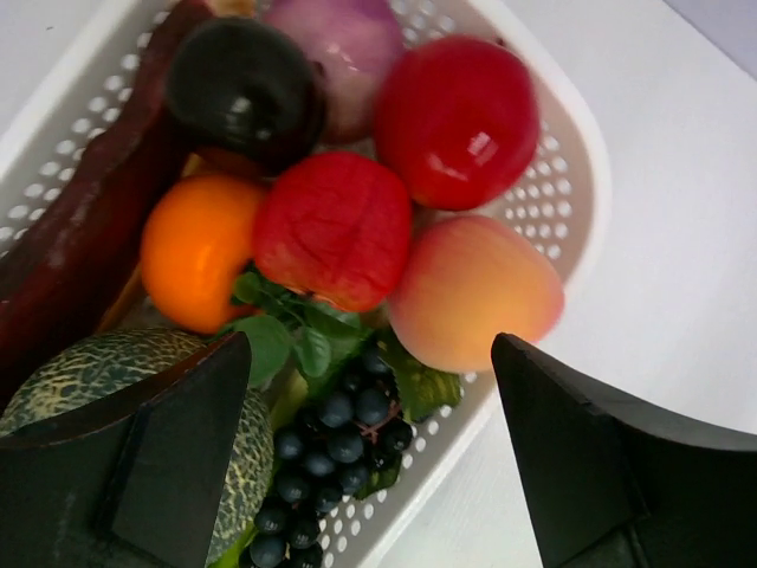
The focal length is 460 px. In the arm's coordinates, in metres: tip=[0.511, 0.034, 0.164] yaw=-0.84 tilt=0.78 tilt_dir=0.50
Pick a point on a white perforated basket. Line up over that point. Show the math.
White perforated basket: at (558, 206)
Going straight down, the gripper lands at: (348, 318)
Offset right in the picture ≈ 0.122 m
Offset up in the picture ≈ 0.053 m
Picture right, in the arm's axes = (cos(yaw), sin(yaw)) = (cos(-0.84), sin(-0.84)) = (0.667, -0.745)
Picture up, in the arm's axes = (-sin(yaw), cos(yaw)) = (0.745, 0.667)
Move = offset right × picture right + offset up × picture up = 0.122 × (0.667, -0.745) + 0.053 × (0.745, 0.667) = (0.121, -0.056) m
New position = tip + move = (0.511, 0.034) + (0.121, -0.056) = (0.632, -0.022) m
Distance to move = √(0.121² + (-0.056)²) = 0.133 m
Lined up to begin with (within 0.02 m)? 0.133 ≥ 0.02, so no
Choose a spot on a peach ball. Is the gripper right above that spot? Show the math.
Peach ball: at (477, 283)
Going straight down, the gripper lands at: (348, 318)
Offset right in the picture ≈ 0.052 m
Offset up in the picture ≈ 0.016 m
Picture right, in the arm's axes = (cos(yaw), sin(yaw)) = (cos(-0.84), sin(-0.84)) = (0.667, -0.745)
Picture up, in the arm's axes = (-sin(yaw), cos(yaw)) = (0.745, 0.667)
Move = offset right × picture right + offset up × picture up = 0.052 × (0.667, -0.745) + 0.016 × (0.745, 0.667) = (0.047, -0.028) m
New position = tip + move = (0.511, 0.034) + (0.047, -0.028) = (0.558, 0.006) m
Distance to move = √(0.047² + (-0.028)²) = 0.055 m
Lined up (within 0.02 m)? 0.055 ≥ 0.02, so no
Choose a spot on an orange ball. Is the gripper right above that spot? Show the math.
Orange ball: at (198, 230)
Going straight down, the gripper lands at: (348, 318)
Offset right in the picture ≈ -0.065 m
Offset up in the picture ≈ 0.038 m
Picture right, in the arm's axes = (cos(yaw), sin(yaw)) = (cos(-0.84), sin(-0.84)) = (0.667, -0.745)
Picture up, in the arm's axes = (-sin(yaw), cos(yaw)) = (0.745, 0.667)
Move = offset right × picture right + offset up × picture up = -0.065 × (0.667, -0.745) + 0.038 × (0.745, 0.667) = (-0.015, 0.074) m
New position = tip + move = (0.511, 0.034) + (-0.015, 0.074) = (0.496, 0.108) m
Distance to move = √((-0.015)² + 0.074²) = 0.076 m
Lined up (within 0.02 m)? 0.076 ≥ 0.02, so no
